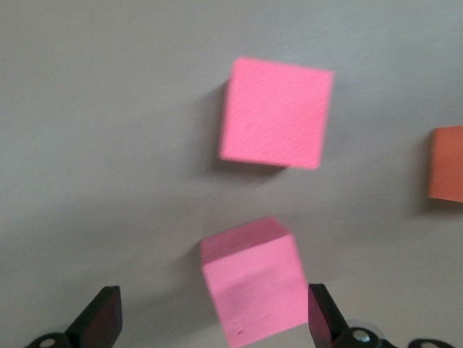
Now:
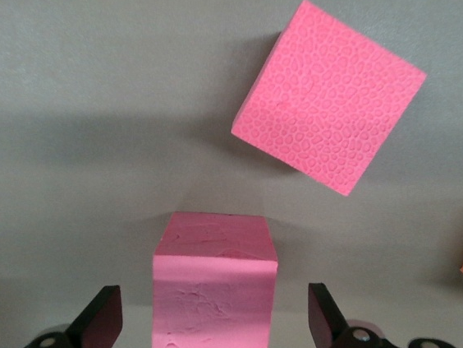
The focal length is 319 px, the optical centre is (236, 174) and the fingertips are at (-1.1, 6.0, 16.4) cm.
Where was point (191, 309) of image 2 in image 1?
[245, 297]
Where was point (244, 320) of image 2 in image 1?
[286, 289]
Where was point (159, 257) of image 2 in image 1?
[207, 266]
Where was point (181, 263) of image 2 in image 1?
[224, 264]
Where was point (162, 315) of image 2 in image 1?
[226, 310]
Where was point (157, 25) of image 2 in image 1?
[139, 110]
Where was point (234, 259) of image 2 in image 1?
[261, 245]
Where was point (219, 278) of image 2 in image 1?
[255, 264]
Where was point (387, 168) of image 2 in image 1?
[340, 144]
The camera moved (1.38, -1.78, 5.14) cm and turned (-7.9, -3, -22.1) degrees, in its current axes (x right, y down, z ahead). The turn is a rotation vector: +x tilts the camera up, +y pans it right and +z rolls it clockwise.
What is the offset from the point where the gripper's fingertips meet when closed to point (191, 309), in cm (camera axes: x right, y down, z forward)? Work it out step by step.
Match in image 1: (245, 297)
Lens distortion: small
Corrected for the turn = (245, 297) rotated by (7.9, 3, 22.1) degrees = (224, 247)
Shift in y = 247 - 309 = -62 px
Pixels from centre = 247 - 174 = 73 px
Depth = (focal length * move down - pixels from centre * move ahead) / shift = (319 * (-1.78) - 73 * 5.14) / (-62) = (-567.82 - 375.22) / (-62) = -943.04 / (-62) = 15.2 cm
Right of the camera = (x - centre x) * depth / focal length = (191 - 236) * 15.2 / 319 = -2.1 cm
Down from the camera = (y - centre y) * depth / focal length = (309 - 174) * 15.2 / 319 = 6.4 cm
Offset = (right, down, depth) - fingertips = (-2.1, 6.4, 15.2) - (-1.1, 6.0, 16.4) = (-1.0, 0.4, -1.2) cm
If I closed now, would that point be between the fingertips? yes
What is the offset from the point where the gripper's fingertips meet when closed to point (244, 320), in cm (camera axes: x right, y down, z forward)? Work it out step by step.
Match in image 1: (286, 289)
Lens distortion: small
Corrected for the turn = (286, 289) rotated by (7.9, 3, 22.1) degrees = (263, 256)
Shift in y = 256 - 320 = -64 px
Pixels from centre = 256 - 174 = 82 px
Depth = (focal length * move down - pixels from centre * move ahead) / shift = (319 * (-1.78) - 82 * 5.14) / (-64) = (-567.82 - 421.48) / (-64) = -989.3 / (-64) = 15.5 cm
Right of the camera = (x - centre x) * depth / focal length = (244 - 236) * 15.5 / 319 = 0.4 cm
Down from the camera = (y - centre y) * depth / focal length = (320 - 174) * 15.5 / 319 = 7.1 cm
Offset = (right, down, depth) - fingertips = (0.4, 7.1, 15.5) - (-1.1, 6.0, 16.4) = (1.5, 1.1, -0.9) cm
If I closed now, would that point be between the fingertips? maybe
